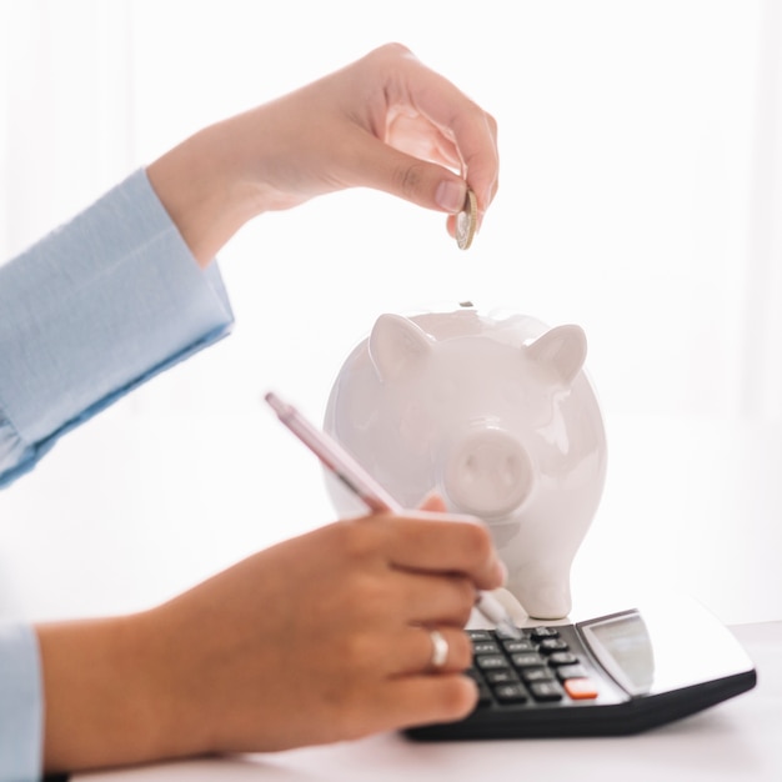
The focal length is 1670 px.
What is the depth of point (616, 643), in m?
0.654
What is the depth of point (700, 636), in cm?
65.7
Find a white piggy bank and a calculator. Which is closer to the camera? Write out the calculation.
White piggy bank: pixel (480, 434), depth ≈ 68.4 cm
Calculator: pixel (600, 676), depth ≈ 61.4 cm
Comparison: 61.4 < 68.4
Answer: calculator
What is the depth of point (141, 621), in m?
0.567
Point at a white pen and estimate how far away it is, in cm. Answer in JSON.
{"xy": [369, 491], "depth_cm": 56.8}
